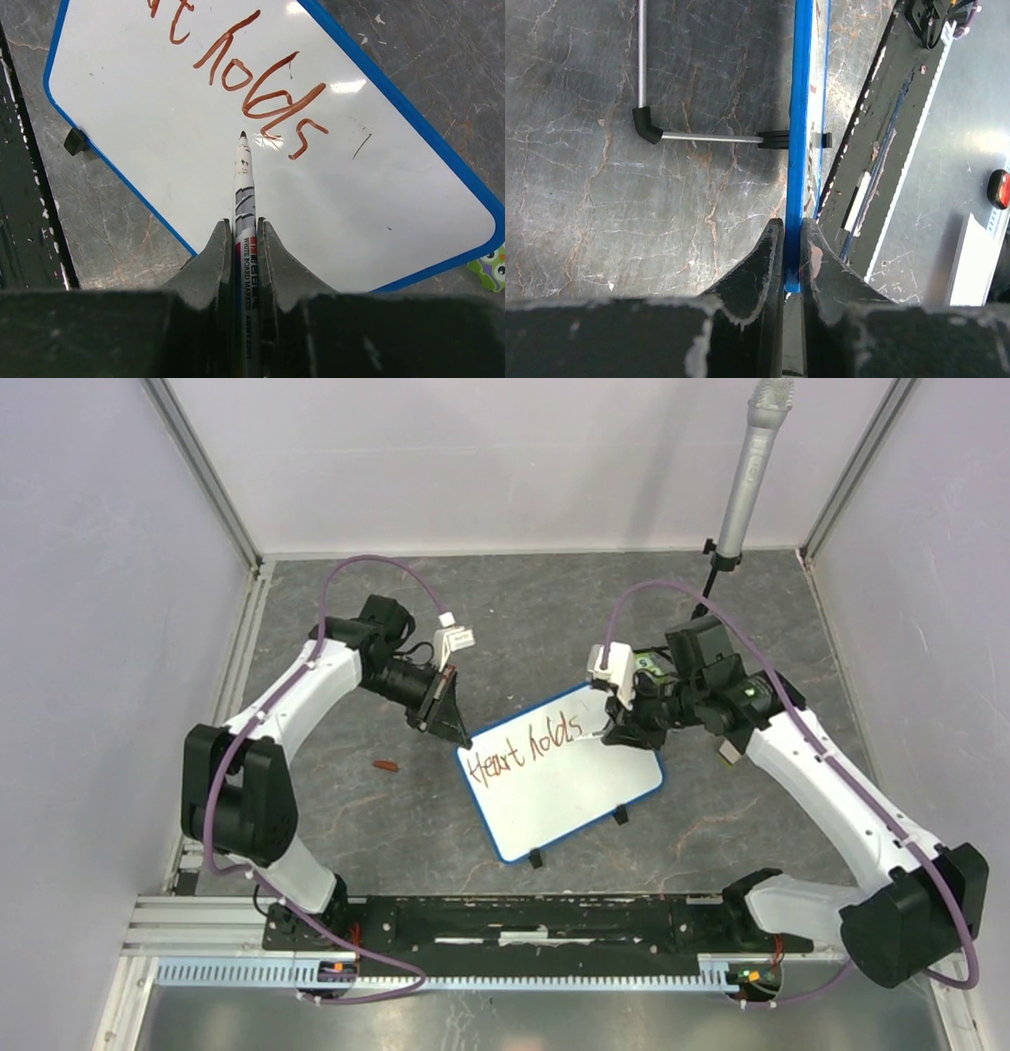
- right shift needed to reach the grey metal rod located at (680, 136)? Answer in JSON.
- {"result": false}
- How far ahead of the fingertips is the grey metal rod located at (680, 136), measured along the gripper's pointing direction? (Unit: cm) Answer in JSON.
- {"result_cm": 11.4}
